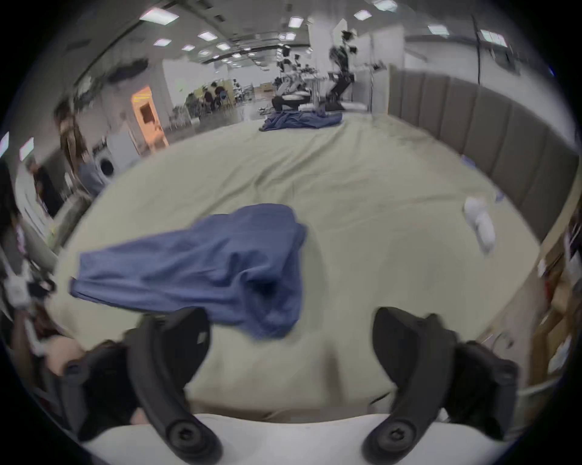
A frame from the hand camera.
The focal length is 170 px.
> Depth-wise, which is further back, the point at 195,299 or the point at 301,216? Answer in a sentence.
Ranking the point at 195,299 and the point at 301,216 by depth, the farther comes out as the point at 301,216.
> farther from camera: the point at 144,232 or the point at 221,121? Answer in a sentence.
For the point at 144,232 versus the point at 221,121, the deeper object is the point at 221,121.
> Give the depth of the point at 358,130 relative to the camera. Answer in a sentence.
The distance between the lens and the point at 358,130 is 0.601 m.
> Distance of the point at 395,158 from the lens? Answer in a sentence.
The distance from the camera to the point at 395,158 comes out to 0.409 m.
> Give the depth of the point at 273,381 relative to the camera. Answer in a sentence.
From the lens, the point at 273,381 is about 0.130 m away.
